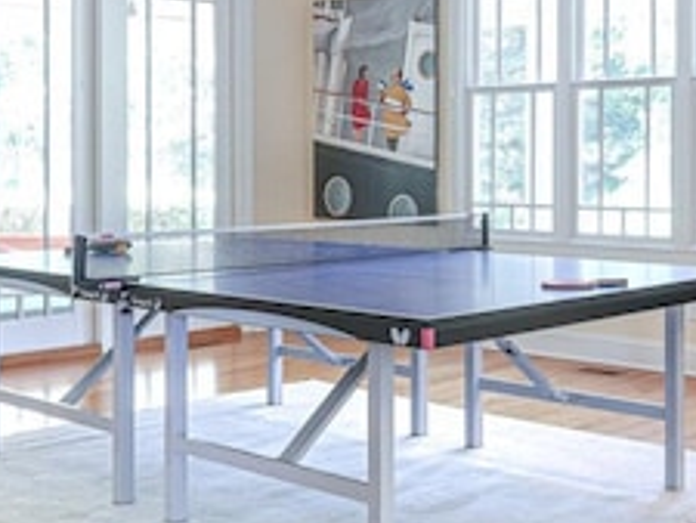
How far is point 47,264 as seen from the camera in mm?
4301

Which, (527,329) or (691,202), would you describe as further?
(691,202)

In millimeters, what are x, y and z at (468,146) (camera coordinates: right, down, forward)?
(676, -642, 6694)

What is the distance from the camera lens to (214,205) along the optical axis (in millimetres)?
7420

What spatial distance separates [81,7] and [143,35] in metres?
0.38

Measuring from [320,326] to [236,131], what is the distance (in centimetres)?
462

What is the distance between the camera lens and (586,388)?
17.7 feet

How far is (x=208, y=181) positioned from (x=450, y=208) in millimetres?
1509

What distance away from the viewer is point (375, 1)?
7.17 meters

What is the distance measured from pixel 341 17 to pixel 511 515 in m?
4.45

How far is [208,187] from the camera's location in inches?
291

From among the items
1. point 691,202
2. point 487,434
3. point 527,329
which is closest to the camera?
point 527,329

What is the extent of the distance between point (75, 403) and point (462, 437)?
1.41 metres

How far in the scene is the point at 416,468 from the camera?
417 centimetres

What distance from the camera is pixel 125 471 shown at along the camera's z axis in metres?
3.97

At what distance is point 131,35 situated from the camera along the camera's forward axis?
23.1 ft

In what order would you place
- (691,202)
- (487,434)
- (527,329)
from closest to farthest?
(527,329) < (487,434) < (691,202)

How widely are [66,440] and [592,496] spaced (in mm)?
2085

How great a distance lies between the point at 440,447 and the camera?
14.6ft

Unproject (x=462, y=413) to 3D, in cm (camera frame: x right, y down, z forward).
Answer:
(48, 62, 498)

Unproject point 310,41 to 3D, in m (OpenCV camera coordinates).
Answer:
(-0.23, -1.40, 7.66)

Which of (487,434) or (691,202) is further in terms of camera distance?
(691,202)
